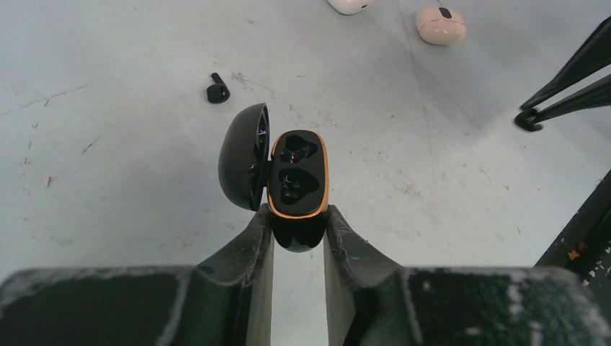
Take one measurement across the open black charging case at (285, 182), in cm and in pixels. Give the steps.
Physical span ≈ 4.2 cm
Edge pixels: (222, 145), (327, 206)
Span in pixels = sqrt((327 - 222)^2 + (206 - 145)^2) = 121 px
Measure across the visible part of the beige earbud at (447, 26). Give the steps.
Physical span ≈ 5.4 cm
Edge pixels: (416, 24), (466, 28)
Span in pixels = sqrt((466 - 416)^2 + (28 - 24)^2) = 50 px
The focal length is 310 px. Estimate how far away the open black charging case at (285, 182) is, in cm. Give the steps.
Distance = focal length * physical span / span in pixels = 310 * 4.2 / 121 = 10.8 cm
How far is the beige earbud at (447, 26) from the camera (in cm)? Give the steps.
Distance = focal length * physical span / span in pixels = 310 * 5.4 / 50 = 33.5 cm
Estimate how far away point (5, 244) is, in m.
0.176
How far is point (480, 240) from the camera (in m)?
0.245
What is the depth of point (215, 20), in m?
0.285
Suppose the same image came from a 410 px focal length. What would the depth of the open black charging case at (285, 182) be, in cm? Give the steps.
Distance = focal length * physical span / span in pixels = 410 * 4.2 / 121 = 14.2 cm
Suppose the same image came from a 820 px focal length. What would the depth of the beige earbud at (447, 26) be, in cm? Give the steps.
Distance = focal length * physical span / span in pixels = 820 * 5.4 / 50 = 88.6 cm
